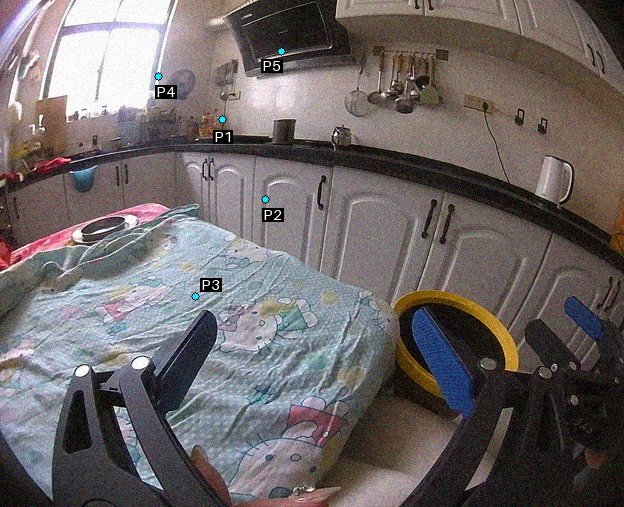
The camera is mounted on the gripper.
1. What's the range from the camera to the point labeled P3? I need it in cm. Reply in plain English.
I'd say 30.0 centimeters.
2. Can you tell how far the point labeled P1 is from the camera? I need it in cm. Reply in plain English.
It's 173.7 centimeters away.
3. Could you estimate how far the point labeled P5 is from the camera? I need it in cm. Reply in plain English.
Roughly 119.1 centimeters.
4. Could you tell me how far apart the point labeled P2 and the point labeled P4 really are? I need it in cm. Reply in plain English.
It's about 172.8 centimeters.
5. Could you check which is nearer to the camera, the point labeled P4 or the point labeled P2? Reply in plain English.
Looks like the point labeled P2.
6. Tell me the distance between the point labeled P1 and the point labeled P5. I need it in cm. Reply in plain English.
I get 80.9 centimeters.
